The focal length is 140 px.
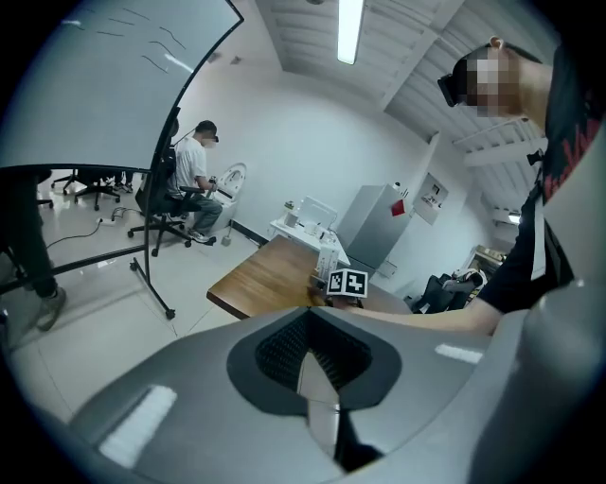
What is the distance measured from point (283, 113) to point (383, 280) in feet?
9.626

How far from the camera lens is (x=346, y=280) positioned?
335 millimetres

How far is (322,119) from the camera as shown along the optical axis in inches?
66.43

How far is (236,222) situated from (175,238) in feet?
3.149

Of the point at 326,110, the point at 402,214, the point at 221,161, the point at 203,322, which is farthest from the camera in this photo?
the point at 221,161

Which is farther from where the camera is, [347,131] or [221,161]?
[221,161]

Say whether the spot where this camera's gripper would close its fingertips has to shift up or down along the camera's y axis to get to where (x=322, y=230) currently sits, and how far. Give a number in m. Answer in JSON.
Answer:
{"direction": "up", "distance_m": 0.130}

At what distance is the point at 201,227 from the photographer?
1.519m

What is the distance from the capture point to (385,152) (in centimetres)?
169.6

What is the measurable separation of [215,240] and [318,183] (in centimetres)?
158.1

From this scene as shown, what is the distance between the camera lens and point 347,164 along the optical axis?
1.799 meters

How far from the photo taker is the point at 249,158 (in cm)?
191.6

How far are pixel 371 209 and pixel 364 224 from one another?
0.562ft

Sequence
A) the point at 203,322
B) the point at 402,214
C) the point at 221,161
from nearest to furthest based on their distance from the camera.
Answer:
the point at 203,322 → the point at 402,214 → the point at 221,161

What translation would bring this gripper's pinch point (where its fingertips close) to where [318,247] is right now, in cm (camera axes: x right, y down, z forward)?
(8.4, -0.5, 86.1)

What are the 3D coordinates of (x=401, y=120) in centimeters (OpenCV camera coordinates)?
(146.7, -182.0, 154.3)

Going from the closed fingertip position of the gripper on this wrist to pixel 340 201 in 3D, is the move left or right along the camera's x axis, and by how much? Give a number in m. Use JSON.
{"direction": "right", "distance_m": 0.481}

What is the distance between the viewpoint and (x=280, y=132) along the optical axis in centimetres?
178.9

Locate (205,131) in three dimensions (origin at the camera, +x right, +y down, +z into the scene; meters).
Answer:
(-0.942, -1.034, 1.008)

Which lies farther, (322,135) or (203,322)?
(322,135)

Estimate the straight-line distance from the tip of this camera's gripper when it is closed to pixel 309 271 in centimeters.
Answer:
54.1

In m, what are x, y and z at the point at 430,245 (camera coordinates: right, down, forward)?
(1.929, 0.080, 1.800)

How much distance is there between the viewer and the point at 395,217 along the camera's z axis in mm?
1392

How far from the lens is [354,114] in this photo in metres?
1.618

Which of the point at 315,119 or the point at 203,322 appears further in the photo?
the point at 315,119

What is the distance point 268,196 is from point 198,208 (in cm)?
100.0

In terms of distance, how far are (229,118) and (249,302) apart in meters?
2.830
